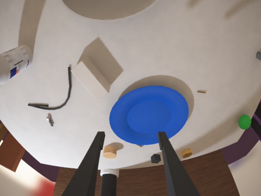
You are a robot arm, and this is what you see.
Quick sanity check: the nut at (x=186, y=152) more than 30 in out from the camera?
=> No.
Calculate the distance from the nut at (x=186, y=152) to the plate at (x=148, y=114). Answer in inches. Round it.
=> 10 in.
How far does the camera sit from the bolt at (x=201, y=92)? Answer in inches. Round it.
=> 10 in.
How far is the spot at (x=162, y=58) from where the picture was taken? Answer in inches. Round it.
=> 9 in.
Tell me how far it is between the spot at (x=104, y=29) and the bolt at (x=201, y=92). Answer in inches. Round it.
=> 10 in.
The bottle at (x=14, y=62) and the spot at (x=205, y=97): how much farther off is the second one? Answer in inches. Round it.
=> 5 in.
From where the camera is, is the plate at (x=148, y=114) the more distant one compared to the block at (x=156, y=158)?
=> No.
Is the spot at (x=146, y=49) set back farther from the camera than the cylinder at (x=109, y=152)?
=> No.
